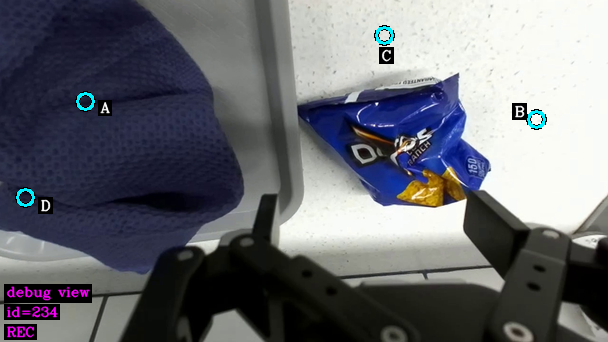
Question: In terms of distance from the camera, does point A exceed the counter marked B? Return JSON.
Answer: {"value": false}

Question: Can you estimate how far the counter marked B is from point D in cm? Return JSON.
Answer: {"value_cm": 41}

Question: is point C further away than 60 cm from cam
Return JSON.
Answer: {"value": false}

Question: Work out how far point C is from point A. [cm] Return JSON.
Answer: {"value_cm": 20}

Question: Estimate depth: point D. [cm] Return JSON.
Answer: {"value_cm": 24}

